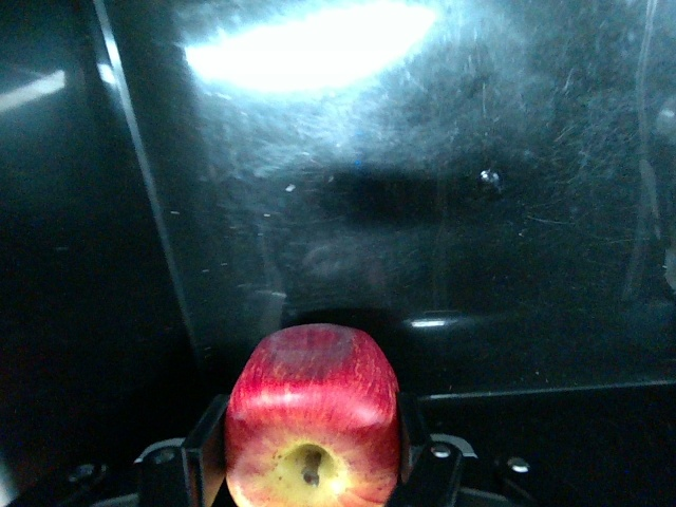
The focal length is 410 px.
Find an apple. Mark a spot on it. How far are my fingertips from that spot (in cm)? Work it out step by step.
Where the fingertips would meet: at (315, 412), depth ≈ 16.4 cm
Apple: at (313, 419), depth ≈ 13.1 cm
Forward = object depth - fingertip depth = 13.1 - 16.4 = -3.3 cm
Right of the fingertips ≈ 0.1 cm
Down from the fingertips ≈ -1.0 cm
Distance = √(forward² + right² + down²) = √((-3.3)² + 0.1² + (-1.0)²) = 3.4 cm
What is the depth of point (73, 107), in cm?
14.5
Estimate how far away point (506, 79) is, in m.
0.161
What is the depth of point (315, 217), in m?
0.184
